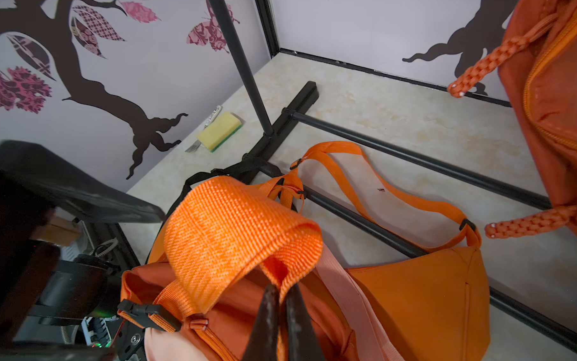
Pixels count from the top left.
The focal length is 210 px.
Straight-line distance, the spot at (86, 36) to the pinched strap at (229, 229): 62 cm.
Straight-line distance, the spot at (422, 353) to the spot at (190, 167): 57 cm.
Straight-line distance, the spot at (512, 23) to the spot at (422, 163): 26 cm.
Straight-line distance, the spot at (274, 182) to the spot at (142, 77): 47 cm.
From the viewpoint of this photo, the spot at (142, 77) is 55 cm away.
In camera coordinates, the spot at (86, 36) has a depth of 44 cm.
